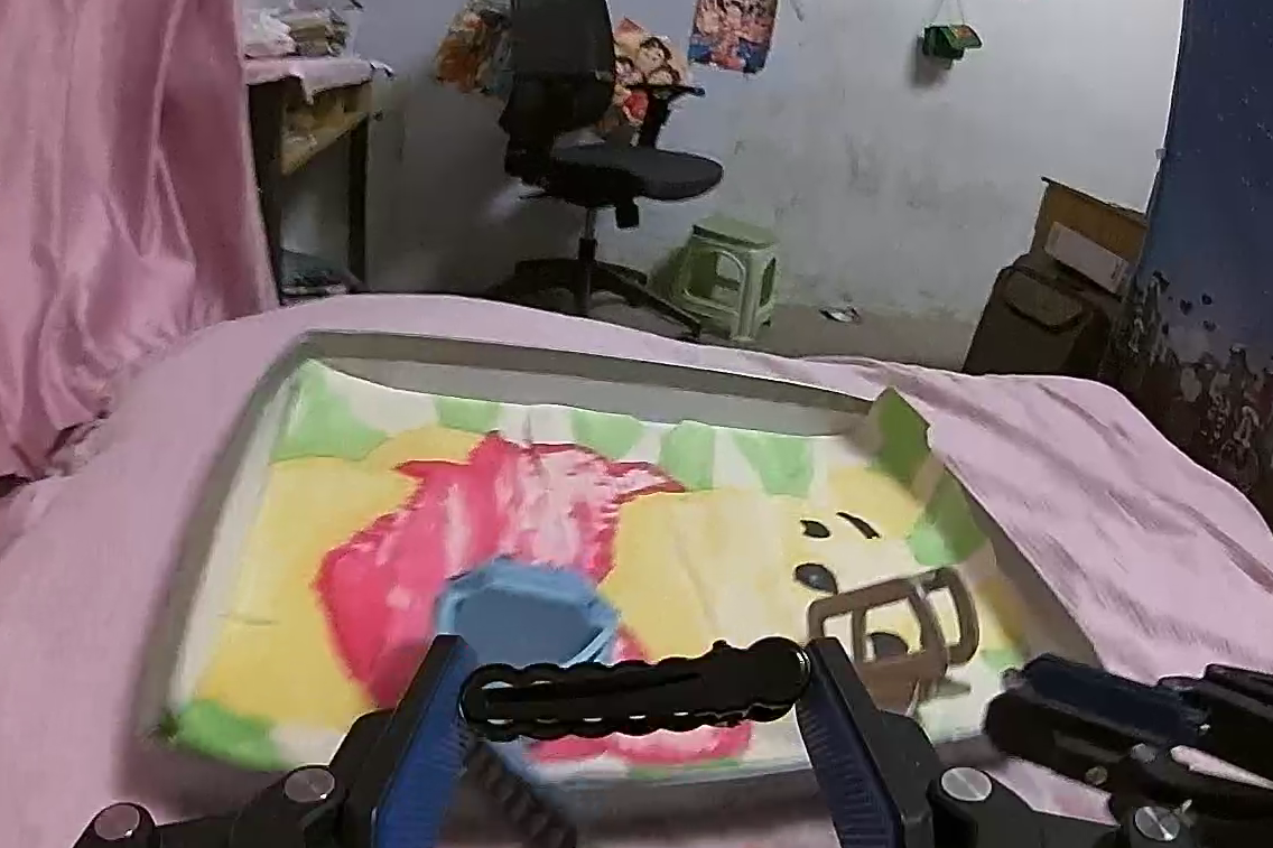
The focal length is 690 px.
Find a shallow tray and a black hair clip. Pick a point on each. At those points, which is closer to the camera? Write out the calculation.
Shallow tray: pixel (223, 503), depth ≈ 21.6 cm
Black hair clip: pixel (638, 690), depth ≈ 10.5 cm
Compare the depths: 10.5 < 21.6
Closer to the camera: black hair clip
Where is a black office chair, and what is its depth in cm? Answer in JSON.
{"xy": [582, 158], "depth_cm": 147.9}
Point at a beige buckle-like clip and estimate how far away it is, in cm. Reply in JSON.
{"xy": [895, 632], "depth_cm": 28.0}
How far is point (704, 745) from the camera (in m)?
0.199
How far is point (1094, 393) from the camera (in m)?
0.610
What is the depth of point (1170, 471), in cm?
50.4
